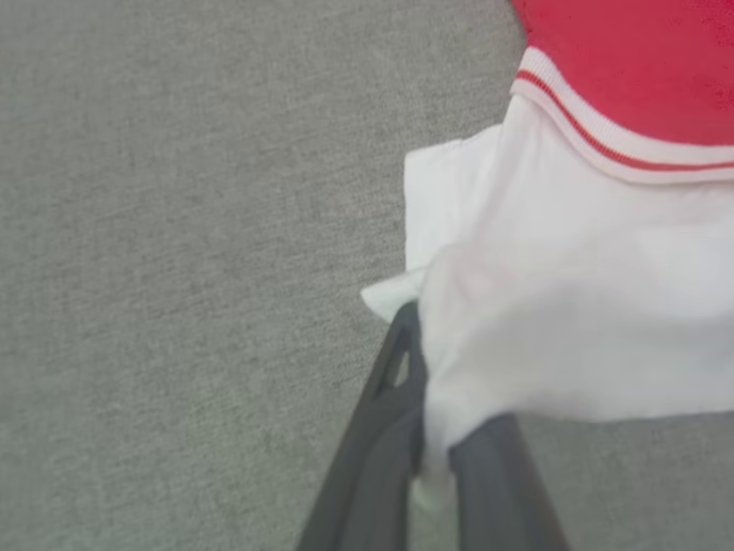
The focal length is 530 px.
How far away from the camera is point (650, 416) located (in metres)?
0.138

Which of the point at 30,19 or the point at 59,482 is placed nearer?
the point at 59,482

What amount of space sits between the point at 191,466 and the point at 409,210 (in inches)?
3.90

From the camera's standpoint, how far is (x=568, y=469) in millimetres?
139

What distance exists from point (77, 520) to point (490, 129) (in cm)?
17.2

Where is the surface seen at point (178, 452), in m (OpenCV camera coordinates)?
(-0.054, 0.051, 0.162)

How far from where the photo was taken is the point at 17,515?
166mm

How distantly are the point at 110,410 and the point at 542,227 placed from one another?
141mm

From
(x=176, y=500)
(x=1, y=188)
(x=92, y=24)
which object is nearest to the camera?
(x=176, y=500)

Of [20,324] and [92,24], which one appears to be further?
[92,24]

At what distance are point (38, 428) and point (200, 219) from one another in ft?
0.259

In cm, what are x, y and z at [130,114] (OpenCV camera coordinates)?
(-8.5, -5.9, 20.7)

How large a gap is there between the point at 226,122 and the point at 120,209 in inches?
1.83

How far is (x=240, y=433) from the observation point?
15.9cm

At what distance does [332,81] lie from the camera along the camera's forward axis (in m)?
0.193

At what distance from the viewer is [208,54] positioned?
0.211 meters

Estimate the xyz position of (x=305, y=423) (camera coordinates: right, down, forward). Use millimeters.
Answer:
(-17, 43, 156)

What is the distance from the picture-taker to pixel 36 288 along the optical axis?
0.189 meters

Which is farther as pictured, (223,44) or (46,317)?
(223,44)

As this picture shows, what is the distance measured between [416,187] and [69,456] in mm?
132

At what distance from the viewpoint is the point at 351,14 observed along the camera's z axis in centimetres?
20.3

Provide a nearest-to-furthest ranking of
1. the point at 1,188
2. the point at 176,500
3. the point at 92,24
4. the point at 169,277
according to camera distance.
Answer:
the point at 176,500
the point at 169,277
the point at 1,188
the point at 92,24

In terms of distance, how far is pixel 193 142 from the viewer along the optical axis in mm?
196
